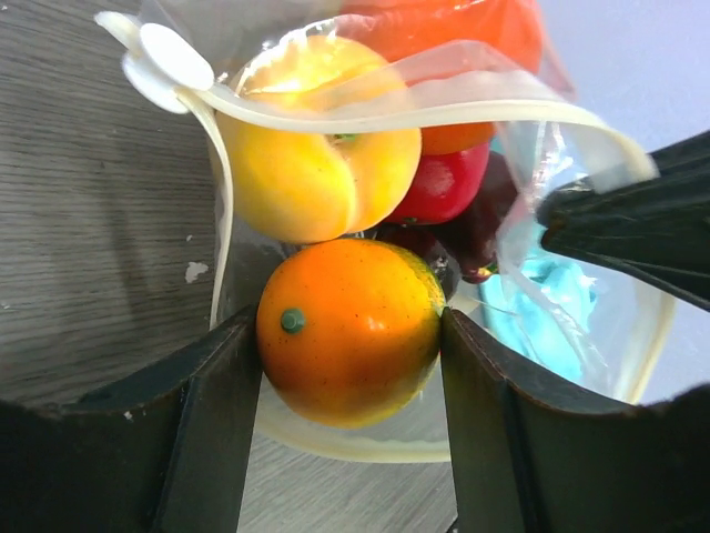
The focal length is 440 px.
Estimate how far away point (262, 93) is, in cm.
10.7
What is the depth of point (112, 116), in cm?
14.8
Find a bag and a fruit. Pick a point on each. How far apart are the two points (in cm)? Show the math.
Bag: pixel (252, 67), depth ≈ 11.0 cm
Fruit: pixel (351, 308), depth ≈ 11.4 cm
Offset in the image plane ≈ 6.7 cm
Depth offset = 11.4 − 11.0 = 0.4 cm
Total distance = √(offset in the image plane² + depth offset²) = √(6.7² + 0.4²) = 6.7 cm
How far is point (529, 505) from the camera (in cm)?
7.2
